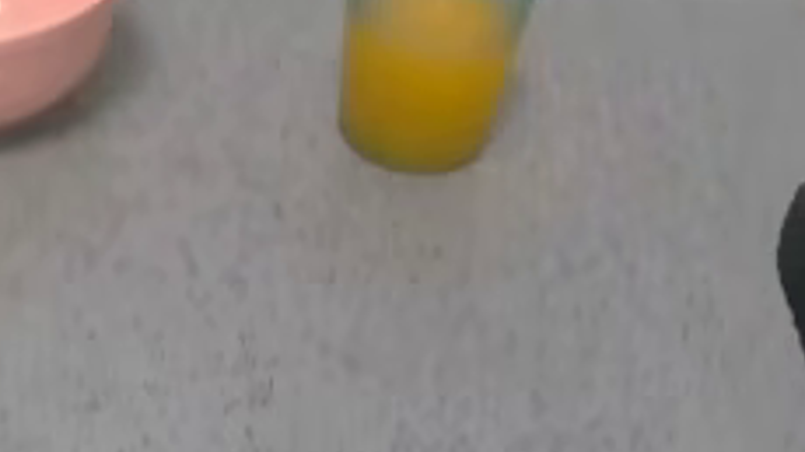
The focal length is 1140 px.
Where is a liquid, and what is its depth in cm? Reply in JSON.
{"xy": [432, 36], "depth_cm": 46.6}
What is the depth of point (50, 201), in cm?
48.7
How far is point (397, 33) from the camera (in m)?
0.47
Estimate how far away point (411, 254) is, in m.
0.48
